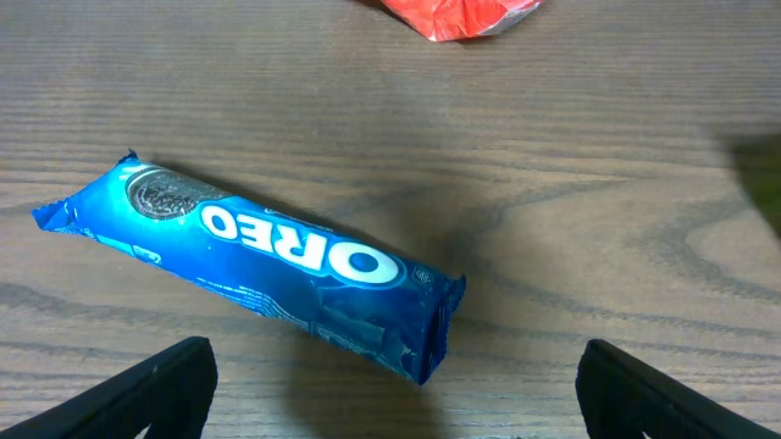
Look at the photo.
Q: If both were the same real size, which would look bigger in the photo: the red packet seen at (461,23) or the Oreo packet seen at (367,299)? Answer in JSON.
A: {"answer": "the Oreo packet"}
Q: If you read the image row by row starting at the top edge, which of the red packet seen at (461,23) or the Oreo packet seen at (367,299) comes up first? Answer in JSON.
A: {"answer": "the red packet"}
Q: Dragging both straight at the camera, does the Oreo packet seen at (367,299) reach it after the red packet seen at (461,23)? Answer in JSON.
A: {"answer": "no"}
Q: Coming at the red packet seen at (461,23) from the side opposite the gripper: is that from the left or right in the image? Answer in JSON.
A: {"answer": "right"}
